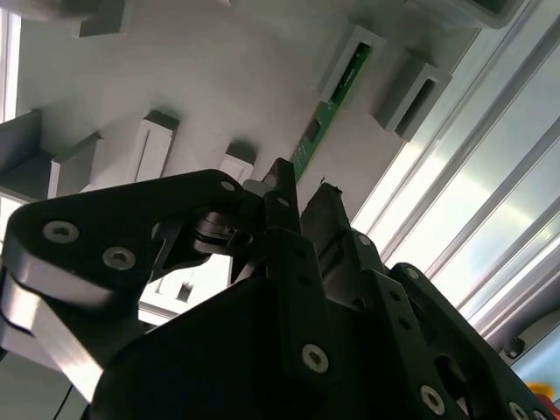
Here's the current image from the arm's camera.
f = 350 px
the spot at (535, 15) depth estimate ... 0.17 m.
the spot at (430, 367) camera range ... 0.07 m.
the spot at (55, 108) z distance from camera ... 0.19 m.
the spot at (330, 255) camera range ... 0.13 m.
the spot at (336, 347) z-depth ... 0.07 m.
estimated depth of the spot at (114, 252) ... 0.07 m.
